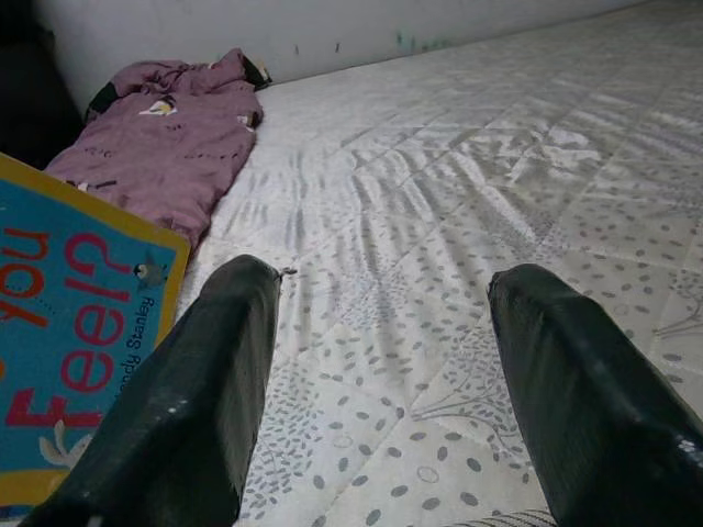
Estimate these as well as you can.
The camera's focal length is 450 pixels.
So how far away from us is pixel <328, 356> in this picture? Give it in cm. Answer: approx. 31 cm
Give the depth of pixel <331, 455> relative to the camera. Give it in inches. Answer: approx. 10 in
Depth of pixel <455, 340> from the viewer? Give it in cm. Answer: approx. 30 cm
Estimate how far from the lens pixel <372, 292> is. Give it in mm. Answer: approx. 367 mm
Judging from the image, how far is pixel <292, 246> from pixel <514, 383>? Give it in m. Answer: approx. 0.38 m
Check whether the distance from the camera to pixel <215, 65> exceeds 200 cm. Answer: no
